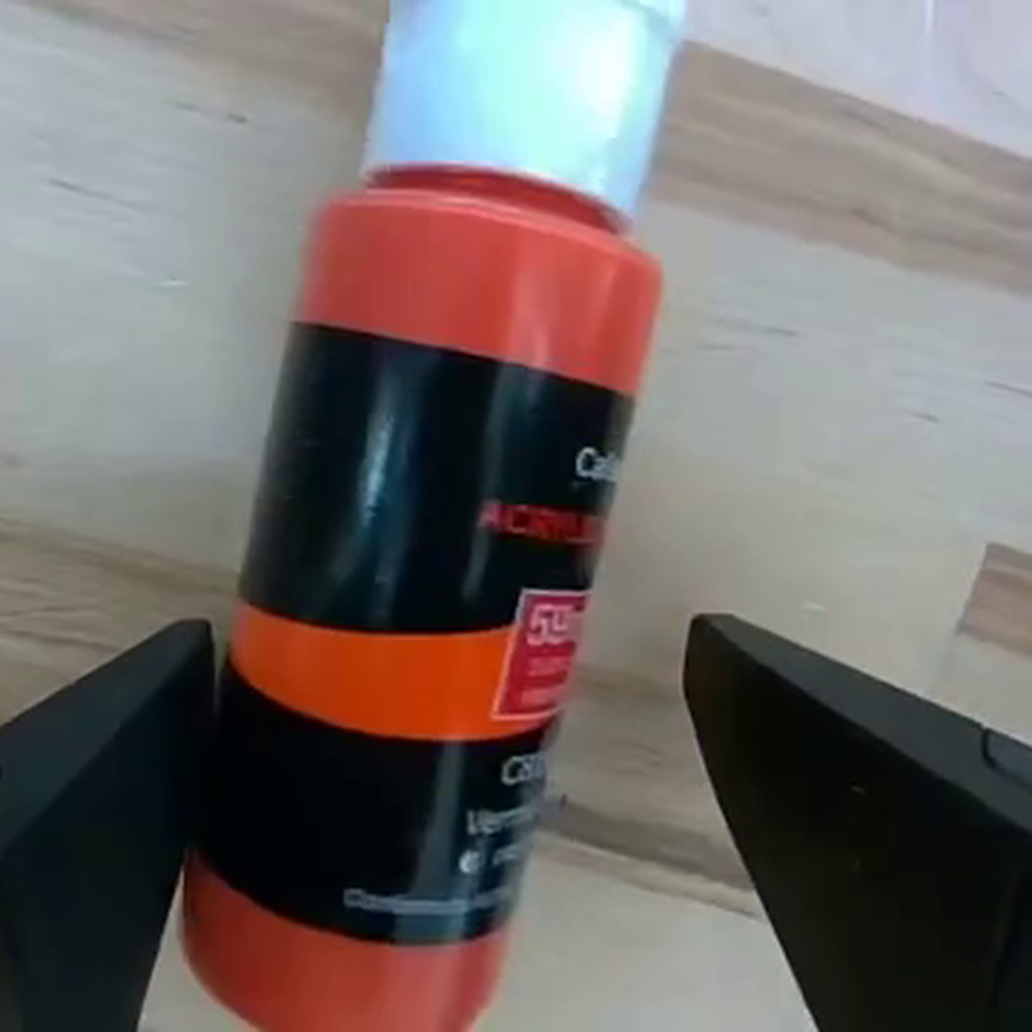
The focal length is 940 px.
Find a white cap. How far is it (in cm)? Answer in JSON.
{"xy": [520, 104], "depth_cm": 8.2}
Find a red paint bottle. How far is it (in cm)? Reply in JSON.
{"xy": [434, 574], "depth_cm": 8.2}
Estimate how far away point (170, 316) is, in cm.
10.6
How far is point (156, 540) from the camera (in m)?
0.109
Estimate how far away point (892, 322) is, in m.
0.111
